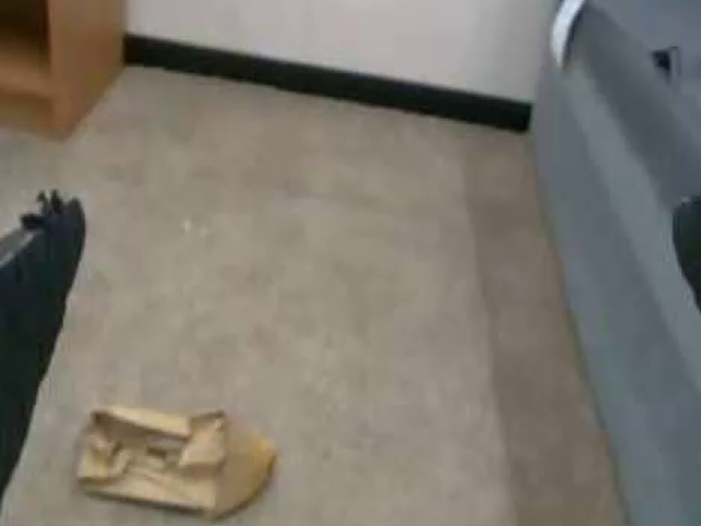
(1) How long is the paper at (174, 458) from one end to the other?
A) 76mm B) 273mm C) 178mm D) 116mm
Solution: C
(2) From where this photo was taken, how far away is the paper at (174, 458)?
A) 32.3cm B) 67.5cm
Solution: B
